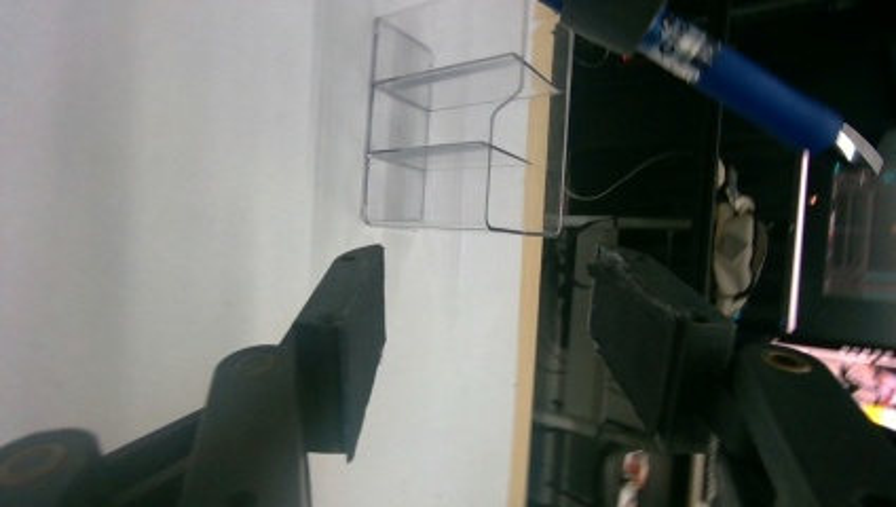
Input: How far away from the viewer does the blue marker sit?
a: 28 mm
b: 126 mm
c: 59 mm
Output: b
